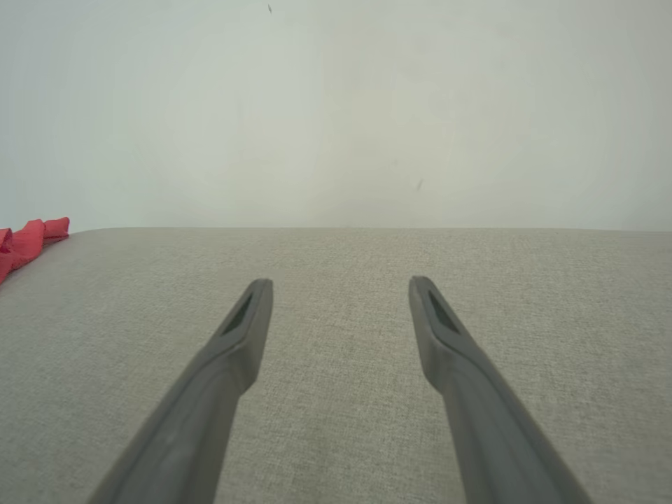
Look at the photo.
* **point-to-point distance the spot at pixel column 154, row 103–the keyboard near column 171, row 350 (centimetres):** no keyboard in this image
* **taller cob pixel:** not in frame
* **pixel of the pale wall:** column 353, row 106
